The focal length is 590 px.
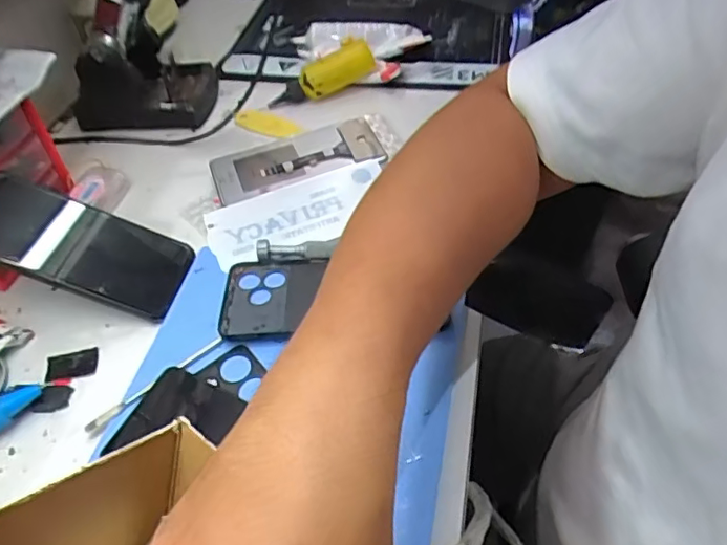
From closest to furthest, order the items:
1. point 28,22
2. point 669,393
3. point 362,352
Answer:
point 362,352, point 669,393, point 28,22

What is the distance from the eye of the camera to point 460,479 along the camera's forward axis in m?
0.360

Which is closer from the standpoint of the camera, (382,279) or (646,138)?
(382,279)

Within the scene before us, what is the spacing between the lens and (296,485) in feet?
0.633

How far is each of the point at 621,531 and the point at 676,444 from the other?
71mm

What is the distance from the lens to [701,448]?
0.285 m

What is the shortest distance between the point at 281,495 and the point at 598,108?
0.811 feet

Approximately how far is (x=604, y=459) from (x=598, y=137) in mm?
201

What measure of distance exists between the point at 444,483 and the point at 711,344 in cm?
17.1

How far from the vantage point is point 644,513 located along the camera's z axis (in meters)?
0.326

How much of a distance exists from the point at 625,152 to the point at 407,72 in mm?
408

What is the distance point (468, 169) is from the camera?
1.003 feet

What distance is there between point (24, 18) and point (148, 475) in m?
0.682

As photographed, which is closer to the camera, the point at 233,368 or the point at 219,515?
the point at 219,515

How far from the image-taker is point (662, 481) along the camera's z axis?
0.316 m

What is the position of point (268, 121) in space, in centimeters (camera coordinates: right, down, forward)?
(-10.7, -17.0, 65.6)

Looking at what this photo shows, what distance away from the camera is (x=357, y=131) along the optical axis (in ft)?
1.902

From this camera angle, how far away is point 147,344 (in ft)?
1.494

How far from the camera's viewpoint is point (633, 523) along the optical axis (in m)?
0.334

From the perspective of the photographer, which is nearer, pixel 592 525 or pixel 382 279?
pixel 382 279

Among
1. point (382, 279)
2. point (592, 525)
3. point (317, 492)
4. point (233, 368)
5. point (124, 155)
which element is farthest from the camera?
point (124, 155)

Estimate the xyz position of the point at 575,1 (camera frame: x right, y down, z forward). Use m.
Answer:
(0.602, -0.771, 1.669)

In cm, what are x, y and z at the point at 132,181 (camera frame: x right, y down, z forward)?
(-23.3, -9.2, 59.3)
